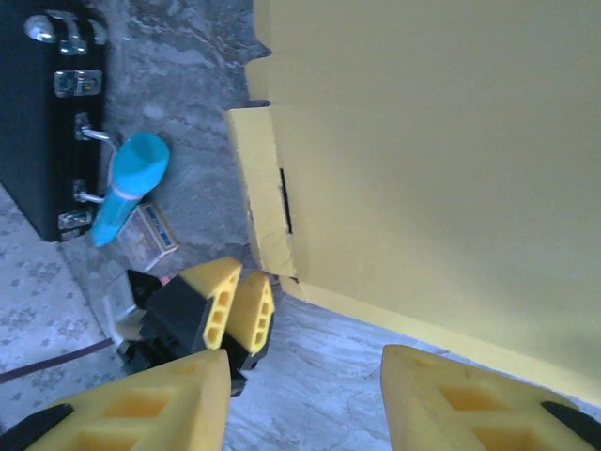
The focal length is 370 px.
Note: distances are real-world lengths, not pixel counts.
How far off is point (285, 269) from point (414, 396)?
0.22 metres

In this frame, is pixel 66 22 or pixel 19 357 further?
pixel 19 357

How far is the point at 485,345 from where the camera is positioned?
213mm

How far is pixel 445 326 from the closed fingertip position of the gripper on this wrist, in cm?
15.8

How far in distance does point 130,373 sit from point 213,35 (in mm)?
245

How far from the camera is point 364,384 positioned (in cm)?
29.7

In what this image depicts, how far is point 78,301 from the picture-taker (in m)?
0.69

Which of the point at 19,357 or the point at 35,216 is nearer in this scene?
the point at 35,216

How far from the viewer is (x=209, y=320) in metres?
0.24

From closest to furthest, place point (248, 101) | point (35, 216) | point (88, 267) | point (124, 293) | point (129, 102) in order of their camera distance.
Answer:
point (248, 101) < point (124, 293) < point (129, 102) < point (35, 216) < point (88, 267)

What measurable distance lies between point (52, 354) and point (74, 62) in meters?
0.54

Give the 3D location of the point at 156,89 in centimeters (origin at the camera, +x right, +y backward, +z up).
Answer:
(-13.3, -33.3, 12.4)

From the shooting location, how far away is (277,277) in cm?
31.8

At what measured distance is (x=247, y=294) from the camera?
0.976 feet

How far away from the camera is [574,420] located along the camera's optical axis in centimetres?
6.0

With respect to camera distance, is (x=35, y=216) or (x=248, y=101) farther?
(x=35, y=216)

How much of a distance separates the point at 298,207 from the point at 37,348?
628 mm

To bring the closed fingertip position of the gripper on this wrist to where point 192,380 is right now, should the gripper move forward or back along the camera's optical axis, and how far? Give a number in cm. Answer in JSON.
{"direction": "back", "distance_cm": 2.0}

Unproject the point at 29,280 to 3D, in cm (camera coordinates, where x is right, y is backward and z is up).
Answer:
(-48.0, -64.0, -9.6)

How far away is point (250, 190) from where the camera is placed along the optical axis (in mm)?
270

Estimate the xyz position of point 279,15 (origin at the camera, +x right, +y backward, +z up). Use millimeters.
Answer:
(-13, -217, 125)

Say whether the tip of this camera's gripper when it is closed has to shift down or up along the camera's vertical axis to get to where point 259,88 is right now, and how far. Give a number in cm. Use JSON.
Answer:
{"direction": "up", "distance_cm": 12.7}

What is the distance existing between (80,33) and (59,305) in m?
0.53

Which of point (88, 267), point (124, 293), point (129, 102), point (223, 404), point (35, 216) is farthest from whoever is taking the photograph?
point (88, 267)

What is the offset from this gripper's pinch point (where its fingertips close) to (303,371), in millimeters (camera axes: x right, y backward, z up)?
(1, -248, -100)

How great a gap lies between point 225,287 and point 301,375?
146 millimetres

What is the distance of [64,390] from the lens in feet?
2.10
